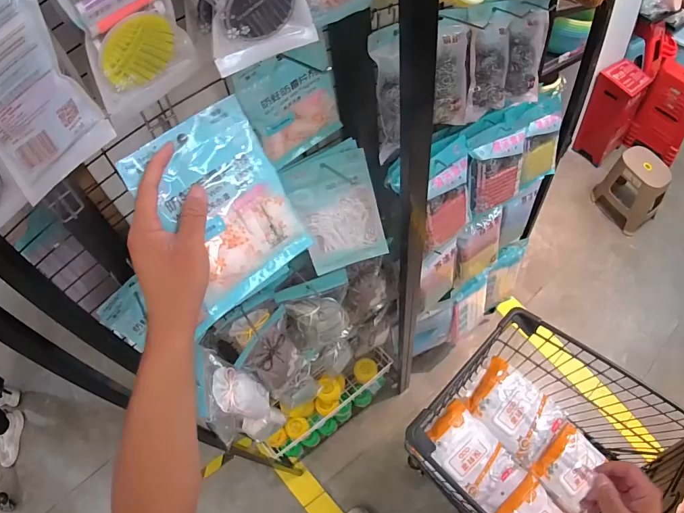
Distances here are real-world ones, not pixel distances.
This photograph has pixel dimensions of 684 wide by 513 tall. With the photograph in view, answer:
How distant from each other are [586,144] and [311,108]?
191.9cm

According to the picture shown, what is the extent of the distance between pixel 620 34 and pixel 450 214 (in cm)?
164.0

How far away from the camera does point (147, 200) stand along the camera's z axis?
1.009ft

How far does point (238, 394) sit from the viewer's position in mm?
655

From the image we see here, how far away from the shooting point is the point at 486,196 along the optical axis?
80.3cm

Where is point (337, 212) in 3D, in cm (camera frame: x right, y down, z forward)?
(-0.7, -6.7, 62.3)

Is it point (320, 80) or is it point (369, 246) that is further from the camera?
point (369, 246)

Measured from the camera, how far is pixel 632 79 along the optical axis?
4.890 feet

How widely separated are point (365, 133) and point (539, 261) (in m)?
1.280

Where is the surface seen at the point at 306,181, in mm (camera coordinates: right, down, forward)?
(-50, -107, 587)

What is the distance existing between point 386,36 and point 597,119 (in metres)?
1.753

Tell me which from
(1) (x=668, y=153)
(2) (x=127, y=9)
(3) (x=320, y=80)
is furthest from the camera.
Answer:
(1) (x=668, y=153)

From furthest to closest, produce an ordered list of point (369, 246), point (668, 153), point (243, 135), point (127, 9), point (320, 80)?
1. point (668, 153)
2. point (369, 246)
3. point (320, 80)
4. point (243, 135)
5. point (127, 9)

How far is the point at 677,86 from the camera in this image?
1466mm

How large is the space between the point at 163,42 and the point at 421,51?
26.1 cm

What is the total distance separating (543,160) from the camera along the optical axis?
82.5cm

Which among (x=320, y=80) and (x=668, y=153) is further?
(x=668, y=153)

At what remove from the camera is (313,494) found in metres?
1.187

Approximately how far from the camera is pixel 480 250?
965 millimetres

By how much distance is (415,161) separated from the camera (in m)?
0.537

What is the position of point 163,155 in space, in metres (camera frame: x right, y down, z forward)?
(-0.151, -0.087, 0.321)

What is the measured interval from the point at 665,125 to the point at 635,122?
0.638 ft
